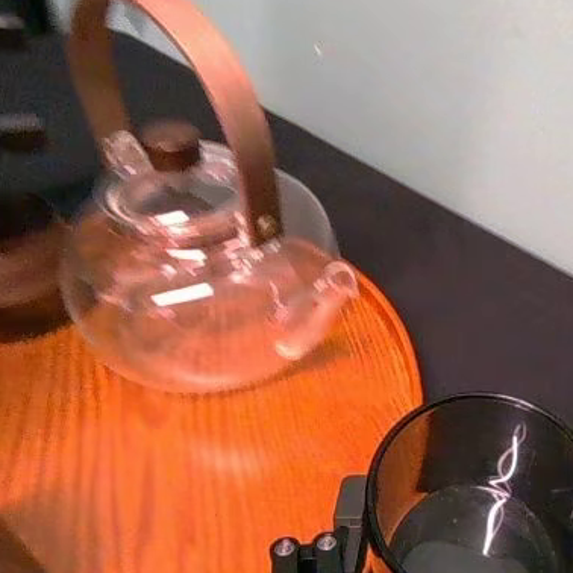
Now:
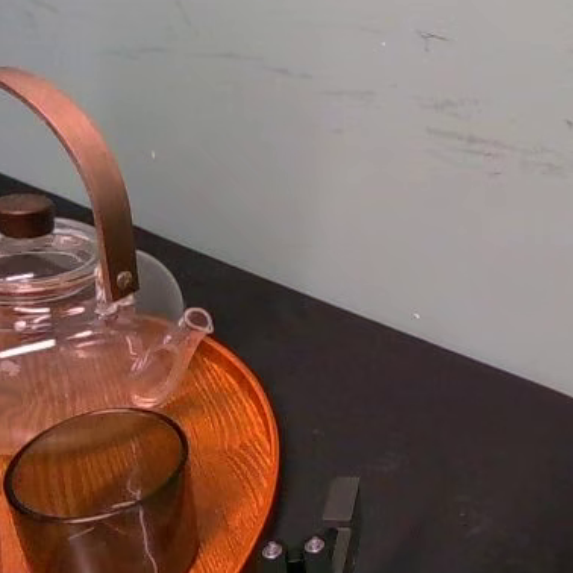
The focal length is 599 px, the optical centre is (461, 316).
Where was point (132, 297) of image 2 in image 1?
[275, 243]
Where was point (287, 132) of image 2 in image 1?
[459, 31]
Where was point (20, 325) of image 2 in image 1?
[172, 267]
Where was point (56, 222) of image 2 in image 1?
[204, 150]
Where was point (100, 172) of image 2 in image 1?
[241, 113]
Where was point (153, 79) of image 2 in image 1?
out of view
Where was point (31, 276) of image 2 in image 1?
[180, 215]
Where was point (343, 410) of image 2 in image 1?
[496, 370]
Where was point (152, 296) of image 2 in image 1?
[300, 238]
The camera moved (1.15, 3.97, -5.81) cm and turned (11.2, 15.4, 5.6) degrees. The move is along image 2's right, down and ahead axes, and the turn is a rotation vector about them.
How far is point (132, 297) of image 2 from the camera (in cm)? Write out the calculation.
Same point in image 1: (275, 243)
Lens distortion: small
Corrected for the turn = (275, 243) rotated by (-11.2, -15.4, -5.6) degrees = (76, 389)
Disparity in y = 389 − 297 = 92 px
Pixels from centre = 389 − 316 = 73 px
Depth = (focal length × move down − pixels from centre × move ahead) / disparity = (599 × 3.97 − 73 × (-5.81)) / 92 = (2378.03 − (-424.13)) / 92 = 2802.16 / 92 = 30.5 cm
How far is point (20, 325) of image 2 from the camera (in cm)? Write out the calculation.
Same point in image 1: (172, 267)
Lens distortion: too large to triangulate
Estimated depth ≈ 28.7 cm
